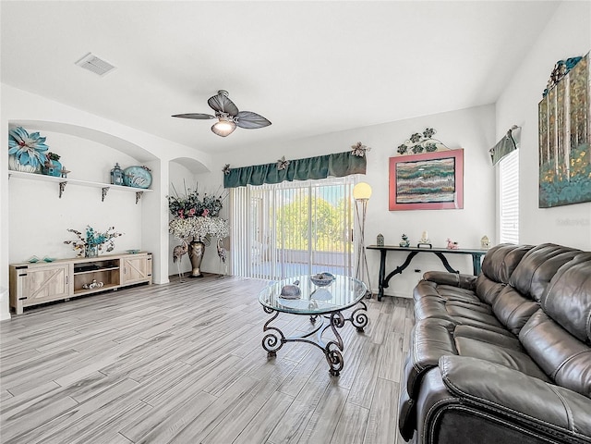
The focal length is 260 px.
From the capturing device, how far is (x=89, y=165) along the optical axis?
14.2ft

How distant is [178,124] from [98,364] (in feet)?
11.2

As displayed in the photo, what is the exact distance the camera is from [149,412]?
1543 mm

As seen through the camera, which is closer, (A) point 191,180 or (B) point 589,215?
(B) point 589,215

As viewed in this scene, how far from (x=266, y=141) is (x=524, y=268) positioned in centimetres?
436

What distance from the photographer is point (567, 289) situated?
1198 millimetres

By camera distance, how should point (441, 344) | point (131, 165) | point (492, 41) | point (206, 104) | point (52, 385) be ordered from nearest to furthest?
point (441, 344), point (52, 385), point (492, 41), point (206, 104), point (131, 165)

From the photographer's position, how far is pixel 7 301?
120 inches

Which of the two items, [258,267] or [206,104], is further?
[258,267]

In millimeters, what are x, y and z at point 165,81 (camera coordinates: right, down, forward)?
(-1448, -1561, 2863)

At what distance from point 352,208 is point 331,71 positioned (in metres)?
2.23

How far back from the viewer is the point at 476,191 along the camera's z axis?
11.7ft

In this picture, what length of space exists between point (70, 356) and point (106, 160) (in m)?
3.56

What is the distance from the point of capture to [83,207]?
4281 mm

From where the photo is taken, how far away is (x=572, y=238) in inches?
67.4

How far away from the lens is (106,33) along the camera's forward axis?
214 centimetres

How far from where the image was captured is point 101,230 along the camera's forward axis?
4.48m

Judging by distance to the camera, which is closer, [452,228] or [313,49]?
[313,49]

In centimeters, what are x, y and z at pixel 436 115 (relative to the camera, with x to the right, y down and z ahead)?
(206, -156, 376)

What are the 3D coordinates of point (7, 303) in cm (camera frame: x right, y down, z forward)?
(-341, 97, 304)

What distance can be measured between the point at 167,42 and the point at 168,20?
10.1 inches

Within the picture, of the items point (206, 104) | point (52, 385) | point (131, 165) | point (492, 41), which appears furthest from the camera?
point (131, 165)

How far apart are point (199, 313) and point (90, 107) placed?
10.5ft
